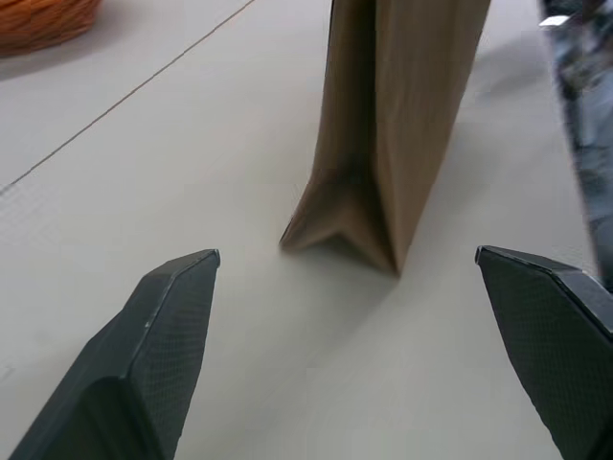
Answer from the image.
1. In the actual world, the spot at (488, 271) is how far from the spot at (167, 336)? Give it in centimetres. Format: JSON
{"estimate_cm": 7.8}
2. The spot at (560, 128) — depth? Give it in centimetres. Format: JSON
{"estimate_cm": 34.0}
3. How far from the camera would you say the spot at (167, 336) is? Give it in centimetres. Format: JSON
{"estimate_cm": 6.6}
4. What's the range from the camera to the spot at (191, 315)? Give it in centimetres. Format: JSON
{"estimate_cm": 7.8}
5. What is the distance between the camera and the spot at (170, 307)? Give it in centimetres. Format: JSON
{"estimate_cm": 6.9}
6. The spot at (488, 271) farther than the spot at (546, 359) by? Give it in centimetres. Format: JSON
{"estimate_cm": 2.3}
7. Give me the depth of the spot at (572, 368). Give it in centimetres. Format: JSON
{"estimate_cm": 6.6}
